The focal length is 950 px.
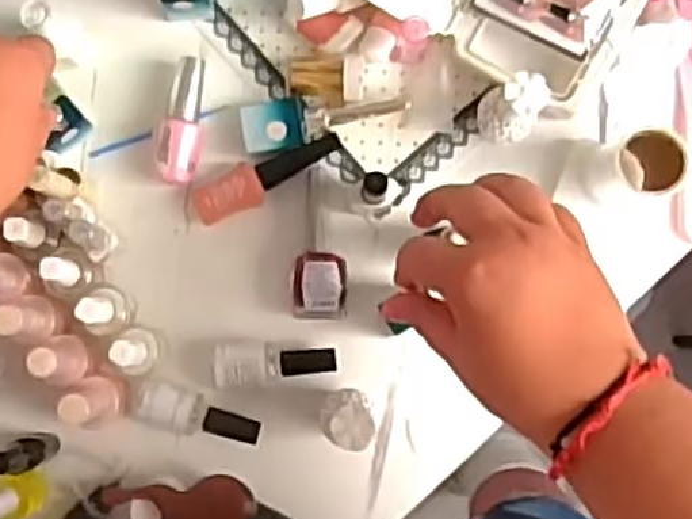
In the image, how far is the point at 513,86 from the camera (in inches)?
21.07

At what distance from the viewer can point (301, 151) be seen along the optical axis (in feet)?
1.968

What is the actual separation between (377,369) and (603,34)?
0.249m

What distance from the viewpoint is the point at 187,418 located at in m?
0.582

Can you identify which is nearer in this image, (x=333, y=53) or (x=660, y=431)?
(x=660, y=431)

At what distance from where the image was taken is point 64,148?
596 millimetres

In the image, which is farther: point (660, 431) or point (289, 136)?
point (289, 136)

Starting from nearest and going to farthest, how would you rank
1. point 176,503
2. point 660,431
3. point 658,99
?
point 660,431
point 176,503
point 658,99

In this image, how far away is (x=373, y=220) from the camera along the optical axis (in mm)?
615

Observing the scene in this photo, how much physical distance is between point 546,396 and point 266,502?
23.3cm

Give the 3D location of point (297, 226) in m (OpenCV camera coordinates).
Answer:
(-0.032, -0.021, 0.615)

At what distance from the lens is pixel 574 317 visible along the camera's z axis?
435mm

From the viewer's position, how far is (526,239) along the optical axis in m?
0.449

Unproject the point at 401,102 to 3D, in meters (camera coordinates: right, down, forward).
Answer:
(0.036, -0.104, 0.626)

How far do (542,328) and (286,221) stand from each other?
0.229 meters

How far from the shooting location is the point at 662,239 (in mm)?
621

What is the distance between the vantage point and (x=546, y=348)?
0.430 m

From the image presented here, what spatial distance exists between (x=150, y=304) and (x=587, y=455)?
301mm

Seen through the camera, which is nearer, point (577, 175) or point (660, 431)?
point (660, 431)

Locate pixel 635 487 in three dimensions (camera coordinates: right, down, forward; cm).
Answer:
(11.5, 9.0, 40.3)

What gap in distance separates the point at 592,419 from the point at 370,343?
212mm

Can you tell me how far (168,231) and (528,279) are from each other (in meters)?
0.265

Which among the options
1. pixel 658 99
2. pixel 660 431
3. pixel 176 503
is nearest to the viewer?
pixel 660 431
